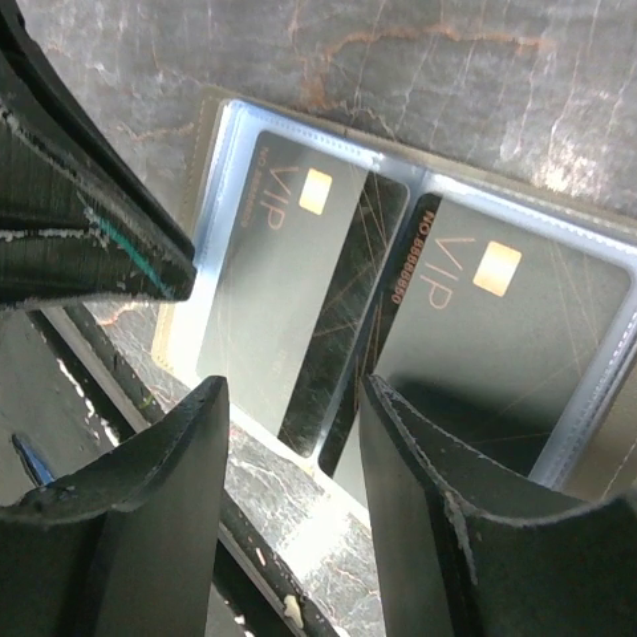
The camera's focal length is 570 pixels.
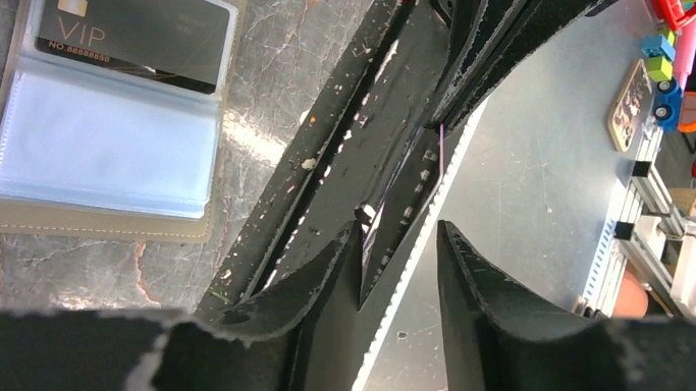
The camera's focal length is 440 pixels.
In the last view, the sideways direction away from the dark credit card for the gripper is right.
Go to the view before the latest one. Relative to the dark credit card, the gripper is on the left.
